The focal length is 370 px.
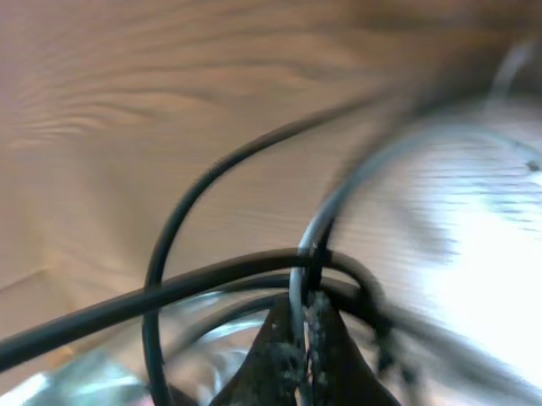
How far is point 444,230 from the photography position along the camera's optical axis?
16.4 centimetres

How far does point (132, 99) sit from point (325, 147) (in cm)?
19.6

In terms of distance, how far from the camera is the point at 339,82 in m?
0.173

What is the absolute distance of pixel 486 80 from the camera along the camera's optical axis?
0.130 metres

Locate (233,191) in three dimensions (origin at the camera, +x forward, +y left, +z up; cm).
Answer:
(26.5, 2.6, 0.9)

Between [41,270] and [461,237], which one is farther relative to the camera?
[41,270]

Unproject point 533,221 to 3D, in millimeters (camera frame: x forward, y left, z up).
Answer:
(137, -104, -7)

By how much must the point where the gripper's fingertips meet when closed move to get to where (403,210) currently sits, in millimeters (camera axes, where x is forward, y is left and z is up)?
(80, -59, 31)

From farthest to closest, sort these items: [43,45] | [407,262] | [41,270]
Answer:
1. [41,270]
2. [43,45]
3. [407,262]

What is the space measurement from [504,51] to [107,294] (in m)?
0.626

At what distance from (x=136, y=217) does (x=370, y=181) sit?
11.65 inches

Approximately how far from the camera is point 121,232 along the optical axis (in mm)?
453

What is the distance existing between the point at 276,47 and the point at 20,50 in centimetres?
40.0

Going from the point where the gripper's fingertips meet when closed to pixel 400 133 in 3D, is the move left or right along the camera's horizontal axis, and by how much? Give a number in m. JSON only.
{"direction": "right", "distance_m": 0.052}

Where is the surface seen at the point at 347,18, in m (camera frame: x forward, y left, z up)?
(0.158, -0.034, 0.081)

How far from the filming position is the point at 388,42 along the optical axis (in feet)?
0.490

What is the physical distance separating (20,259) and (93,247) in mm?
337

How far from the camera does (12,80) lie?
0.511 m

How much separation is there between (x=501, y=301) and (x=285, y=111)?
14.3 centimetres

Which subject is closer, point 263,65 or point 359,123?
point 359,123

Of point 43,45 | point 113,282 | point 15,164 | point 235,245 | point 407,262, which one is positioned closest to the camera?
point 407,262

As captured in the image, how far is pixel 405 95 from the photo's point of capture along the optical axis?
6.01 inches

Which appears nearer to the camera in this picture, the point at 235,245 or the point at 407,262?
the point at 407,262

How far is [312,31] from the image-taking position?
6.79 inches

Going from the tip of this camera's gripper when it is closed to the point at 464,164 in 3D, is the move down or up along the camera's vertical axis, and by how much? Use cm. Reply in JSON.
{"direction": "up", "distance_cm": 5.1}

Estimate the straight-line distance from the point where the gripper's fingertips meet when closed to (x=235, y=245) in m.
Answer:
0.199

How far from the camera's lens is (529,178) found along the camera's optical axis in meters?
0.132
